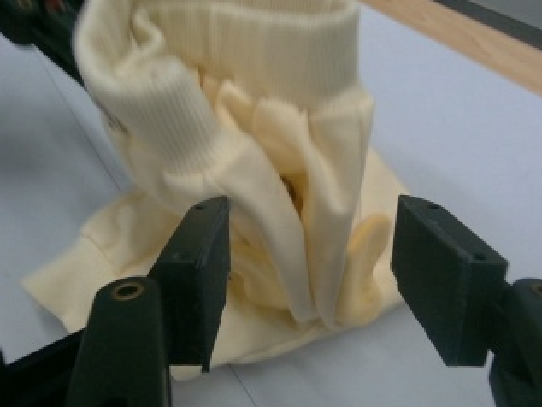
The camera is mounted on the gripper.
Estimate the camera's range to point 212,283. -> Approx. 80 mm
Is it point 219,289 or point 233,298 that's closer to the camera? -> Point 219,289
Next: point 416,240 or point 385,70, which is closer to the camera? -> Point 416,240
